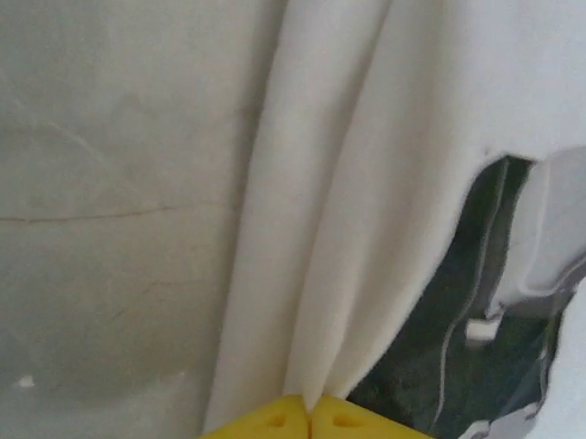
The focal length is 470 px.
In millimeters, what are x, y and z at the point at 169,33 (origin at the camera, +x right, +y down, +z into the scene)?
(-19, -28, 73)

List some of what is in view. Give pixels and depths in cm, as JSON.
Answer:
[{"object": "t-shirt", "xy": [348, 196], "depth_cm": 8.6}]

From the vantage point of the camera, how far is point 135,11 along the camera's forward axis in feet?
0.228

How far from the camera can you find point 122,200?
7.7 centimetres

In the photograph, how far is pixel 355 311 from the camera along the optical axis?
0.089 meters

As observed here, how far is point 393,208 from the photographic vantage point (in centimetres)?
8.8

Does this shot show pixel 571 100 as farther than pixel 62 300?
Yes

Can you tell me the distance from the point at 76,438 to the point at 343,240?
6.2 centimetres

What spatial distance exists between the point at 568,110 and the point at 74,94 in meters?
0.105

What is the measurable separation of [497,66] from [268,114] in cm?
4.7

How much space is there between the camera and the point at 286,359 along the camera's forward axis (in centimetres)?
9.4

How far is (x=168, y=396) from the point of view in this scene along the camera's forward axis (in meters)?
0.093

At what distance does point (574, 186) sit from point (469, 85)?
5.3 cm

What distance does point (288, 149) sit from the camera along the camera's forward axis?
0.083m

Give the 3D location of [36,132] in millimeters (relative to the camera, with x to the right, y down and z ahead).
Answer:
(-37, -12, 68)

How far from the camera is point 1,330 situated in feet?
0.241

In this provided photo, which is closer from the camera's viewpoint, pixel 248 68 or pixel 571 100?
pixel 248 68
